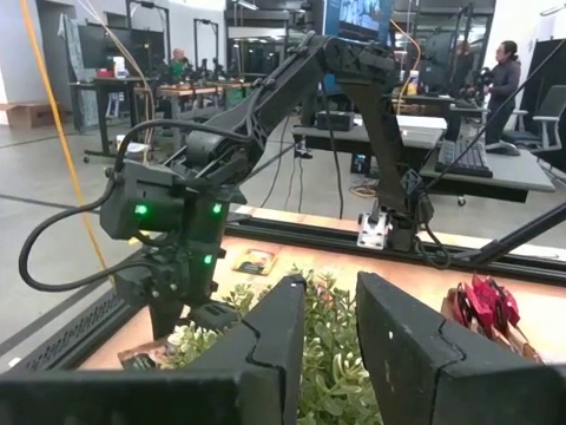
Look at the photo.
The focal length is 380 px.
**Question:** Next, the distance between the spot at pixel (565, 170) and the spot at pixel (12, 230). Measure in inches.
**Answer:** 200.8 in.

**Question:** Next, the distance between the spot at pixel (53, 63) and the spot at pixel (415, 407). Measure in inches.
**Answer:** 234.3 in.

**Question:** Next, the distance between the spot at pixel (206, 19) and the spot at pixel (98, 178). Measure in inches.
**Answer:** 104.7 in.

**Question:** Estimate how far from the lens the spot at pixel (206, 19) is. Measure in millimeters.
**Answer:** 5089 mm.

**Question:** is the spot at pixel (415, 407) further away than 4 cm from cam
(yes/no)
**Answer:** Yes.

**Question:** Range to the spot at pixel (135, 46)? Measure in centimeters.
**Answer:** 455.0 cm.

